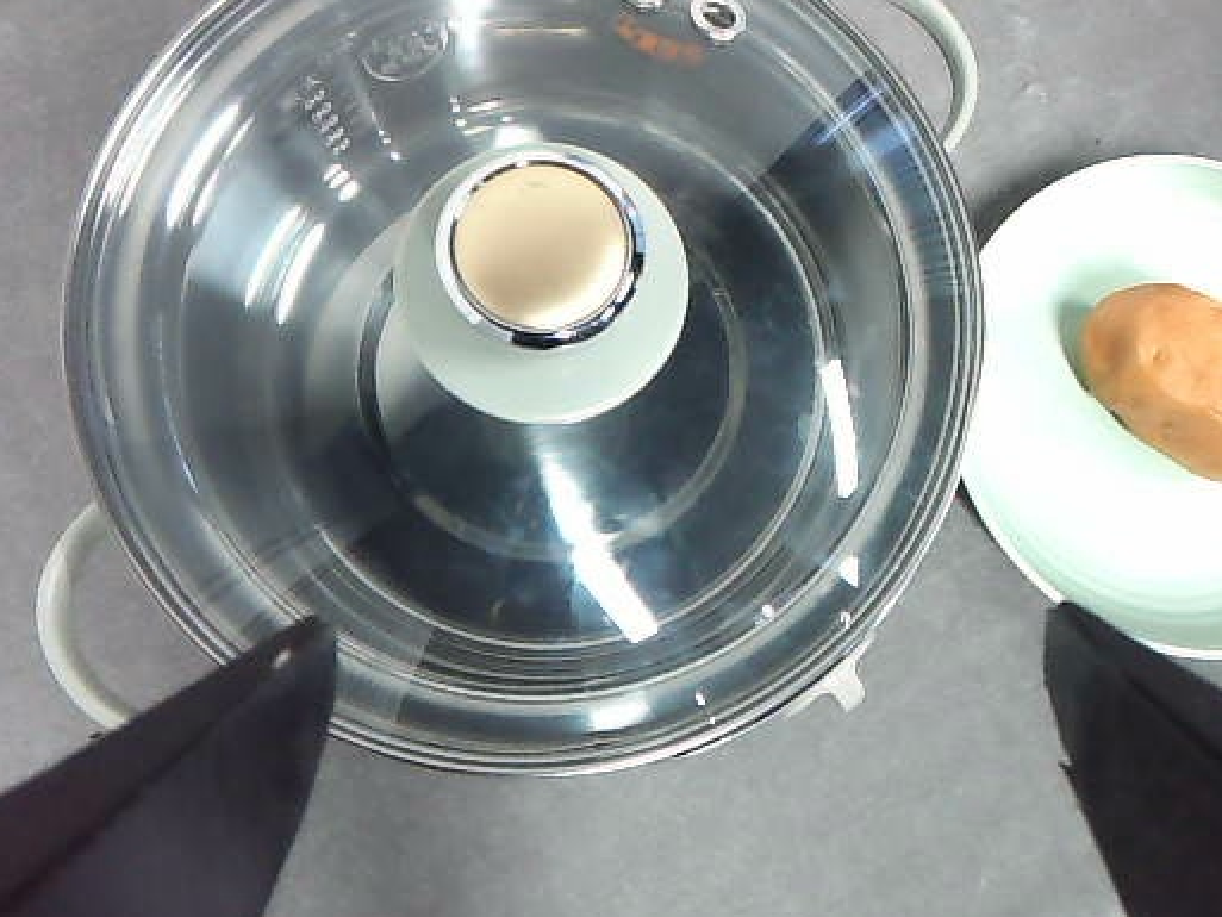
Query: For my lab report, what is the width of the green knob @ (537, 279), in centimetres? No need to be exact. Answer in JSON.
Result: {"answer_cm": 7}
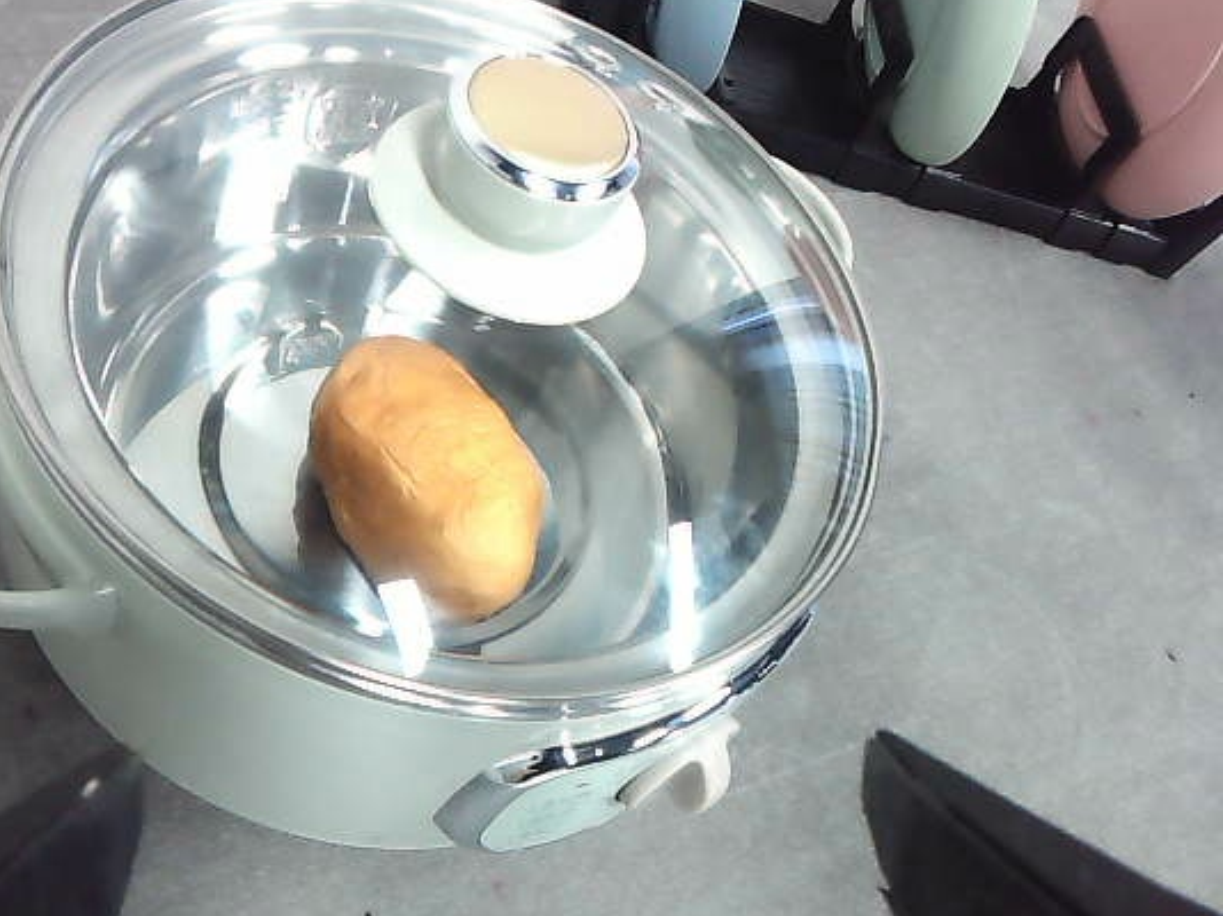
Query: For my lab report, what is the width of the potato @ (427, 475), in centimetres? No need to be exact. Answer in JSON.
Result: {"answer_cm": 7}
